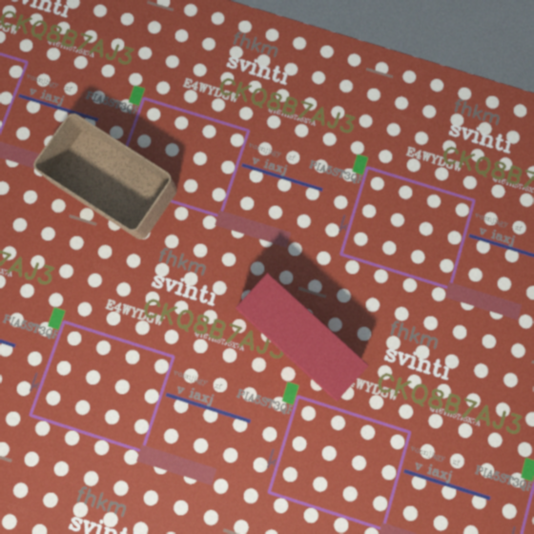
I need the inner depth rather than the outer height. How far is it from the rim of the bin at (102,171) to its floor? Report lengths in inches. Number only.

1.6

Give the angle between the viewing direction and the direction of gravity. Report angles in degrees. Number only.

7

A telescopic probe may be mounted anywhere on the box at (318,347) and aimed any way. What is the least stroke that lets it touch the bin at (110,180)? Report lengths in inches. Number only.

4.4

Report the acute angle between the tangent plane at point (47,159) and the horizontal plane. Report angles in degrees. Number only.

90

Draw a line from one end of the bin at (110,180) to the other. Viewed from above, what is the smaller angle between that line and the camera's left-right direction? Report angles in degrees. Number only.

33

